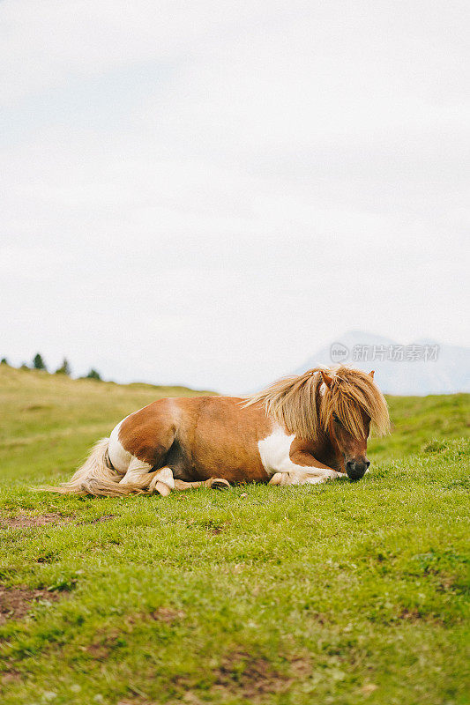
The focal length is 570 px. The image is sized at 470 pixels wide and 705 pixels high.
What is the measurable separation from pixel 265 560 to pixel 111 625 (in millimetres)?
2064

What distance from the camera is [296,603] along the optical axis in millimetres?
5344

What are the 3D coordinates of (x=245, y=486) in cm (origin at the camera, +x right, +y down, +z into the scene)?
(19, 248, 1048)

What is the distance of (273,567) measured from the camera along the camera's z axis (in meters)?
6.19

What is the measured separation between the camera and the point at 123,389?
238 feet

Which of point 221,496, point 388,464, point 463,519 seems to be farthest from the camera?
point 388,464

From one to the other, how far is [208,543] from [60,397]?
52246 millimetres

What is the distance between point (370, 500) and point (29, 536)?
5.01m

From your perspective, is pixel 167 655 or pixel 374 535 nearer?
pixel 167 655

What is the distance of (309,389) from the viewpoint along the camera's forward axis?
35.5ft

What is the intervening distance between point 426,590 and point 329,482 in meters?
4.61

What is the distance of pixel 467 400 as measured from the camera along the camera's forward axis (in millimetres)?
26219

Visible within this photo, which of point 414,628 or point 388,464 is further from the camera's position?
point 388,464

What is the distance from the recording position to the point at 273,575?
19.7 feet

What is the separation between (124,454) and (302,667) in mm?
6931

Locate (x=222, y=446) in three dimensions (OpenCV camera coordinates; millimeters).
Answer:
(-233, 1774, 10742)

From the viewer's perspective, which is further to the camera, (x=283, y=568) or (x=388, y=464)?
(x=388, y=464)

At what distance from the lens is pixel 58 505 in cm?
1038

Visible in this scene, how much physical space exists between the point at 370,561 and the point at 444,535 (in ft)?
3.11

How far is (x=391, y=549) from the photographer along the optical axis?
20.2ft

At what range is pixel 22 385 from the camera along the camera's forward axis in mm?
64438

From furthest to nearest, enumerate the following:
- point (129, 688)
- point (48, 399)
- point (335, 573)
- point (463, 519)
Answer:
point (48, 399)
point (463, 519)
point (335, 573)
point (129, 688)

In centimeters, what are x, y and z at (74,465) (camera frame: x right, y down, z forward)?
(-726, 512, 2572)
